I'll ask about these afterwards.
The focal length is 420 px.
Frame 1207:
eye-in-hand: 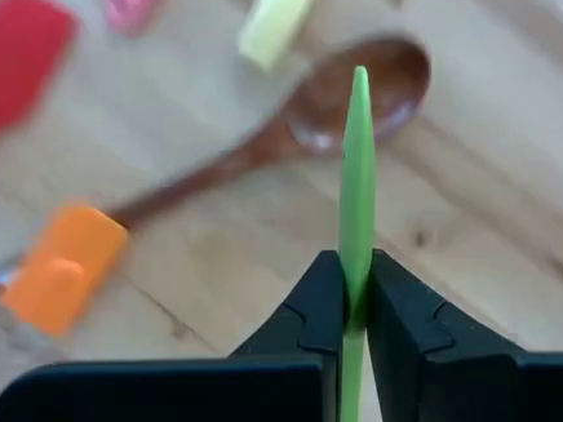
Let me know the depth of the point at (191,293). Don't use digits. twenty centimetres
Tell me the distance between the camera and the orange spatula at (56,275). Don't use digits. nineteen centimetres
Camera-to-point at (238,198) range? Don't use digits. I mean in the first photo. twenty centimetres
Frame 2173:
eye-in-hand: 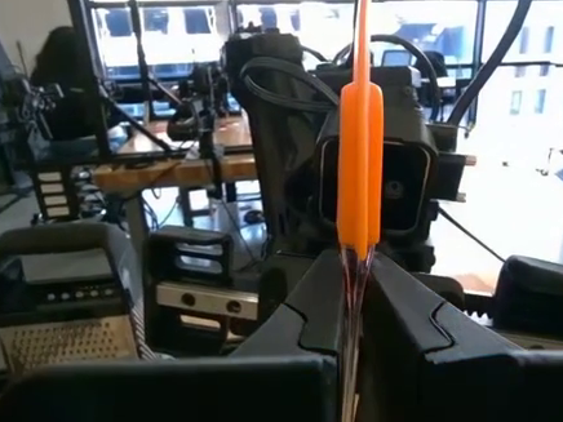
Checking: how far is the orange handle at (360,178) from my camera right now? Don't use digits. nine centimetres
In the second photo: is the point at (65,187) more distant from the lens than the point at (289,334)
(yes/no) yes
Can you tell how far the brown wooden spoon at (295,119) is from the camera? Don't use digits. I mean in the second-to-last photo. nineteen centimetres
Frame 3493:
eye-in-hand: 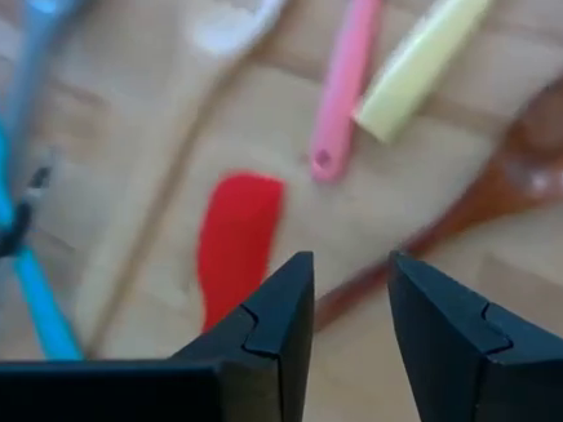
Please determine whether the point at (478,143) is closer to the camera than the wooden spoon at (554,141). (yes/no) no
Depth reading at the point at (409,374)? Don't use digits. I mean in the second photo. seven centimetres
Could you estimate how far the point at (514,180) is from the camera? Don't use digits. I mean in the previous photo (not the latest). three hundred fifty-two centimetres
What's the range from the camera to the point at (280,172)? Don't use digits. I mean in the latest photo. twenty centimetres
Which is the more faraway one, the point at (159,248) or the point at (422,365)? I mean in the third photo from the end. the point at (159,248)
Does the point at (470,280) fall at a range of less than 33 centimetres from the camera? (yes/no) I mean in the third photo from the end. yes
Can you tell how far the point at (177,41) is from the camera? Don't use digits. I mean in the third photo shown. twenty-three centimetres
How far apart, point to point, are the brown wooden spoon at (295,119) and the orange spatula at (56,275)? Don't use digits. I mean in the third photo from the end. twelve centimetres
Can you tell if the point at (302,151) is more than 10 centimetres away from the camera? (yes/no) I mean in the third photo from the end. yes
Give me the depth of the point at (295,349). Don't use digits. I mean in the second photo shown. six centimetres
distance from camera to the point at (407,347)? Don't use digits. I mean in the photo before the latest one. seven centimetres
